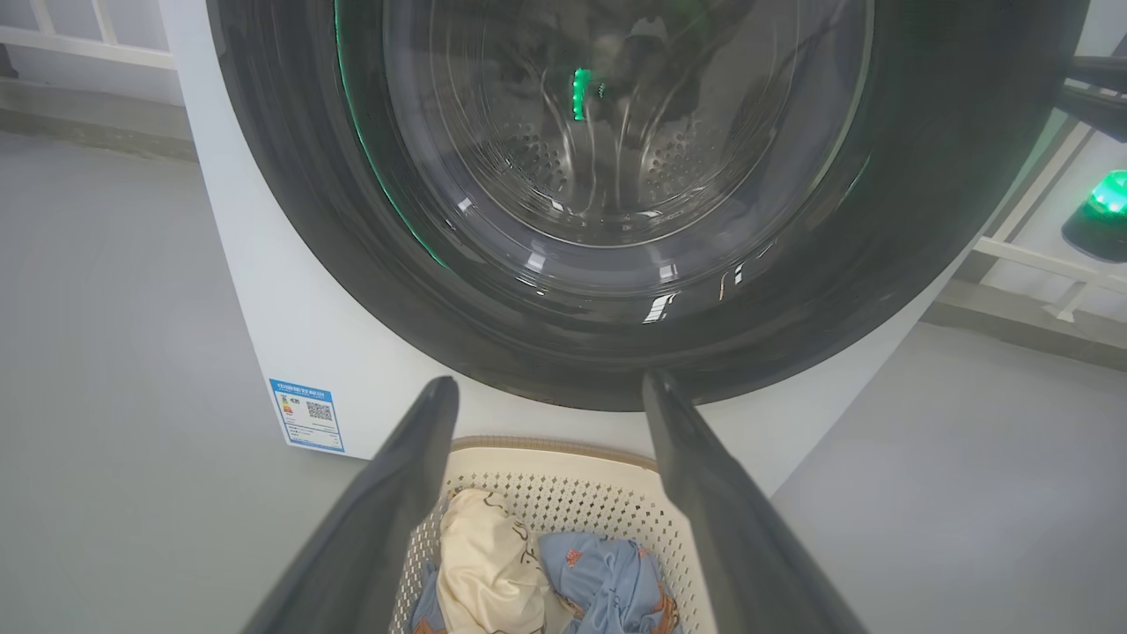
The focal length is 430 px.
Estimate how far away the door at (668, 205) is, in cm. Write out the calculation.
True size ~ 46.5 cm
Edges: (281, 205), (993, 205)
Apparent size = 993 - 281 = 712 px
Distance from the camera = focal length * true size / apparent size = 430 * 46.5 / 712 = 28.1 cm
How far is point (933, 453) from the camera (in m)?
0.79
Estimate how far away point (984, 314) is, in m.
1.22
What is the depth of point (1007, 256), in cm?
122.4
